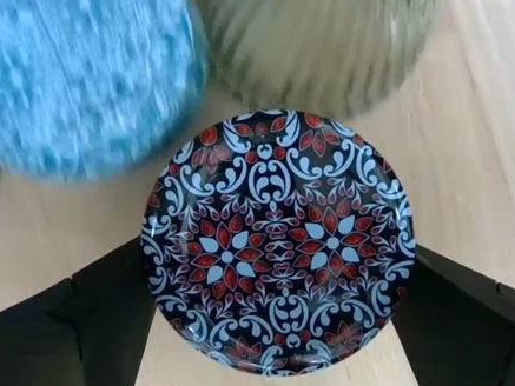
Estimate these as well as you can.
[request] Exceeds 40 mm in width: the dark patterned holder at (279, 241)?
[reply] Yes.
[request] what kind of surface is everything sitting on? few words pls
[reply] light wood-look surface
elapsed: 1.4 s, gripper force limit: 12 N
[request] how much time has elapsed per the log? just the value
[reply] 1.4 s
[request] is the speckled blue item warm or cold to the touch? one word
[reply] Unknown
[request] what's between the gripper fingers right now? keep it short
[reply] round dark floral-patterned object
